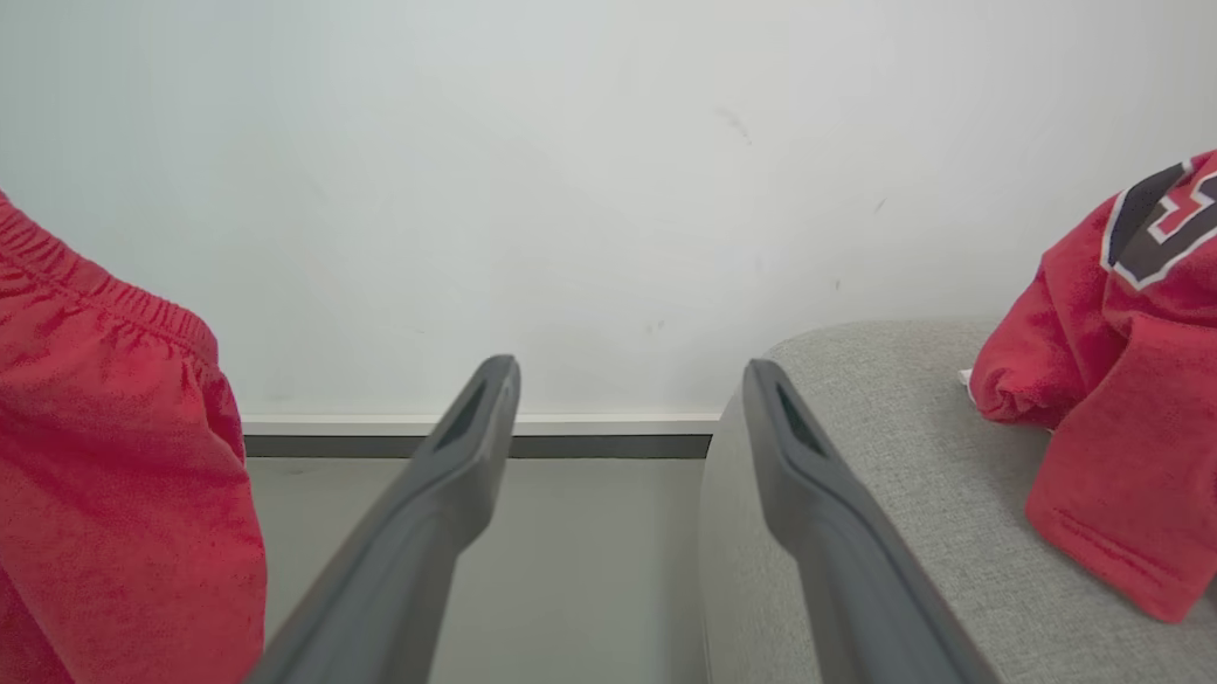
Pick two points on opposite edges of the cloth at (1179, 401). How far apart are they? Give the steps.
Physical size: about 16.0 cm
Endpoints: (1179, 165), (1179, 620)
Size in pixels = 620 - 165 = 455 px
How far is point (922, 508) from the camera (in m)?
0.256
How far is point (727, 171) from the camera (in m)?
0.580
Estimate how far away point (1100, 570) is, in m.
0.202
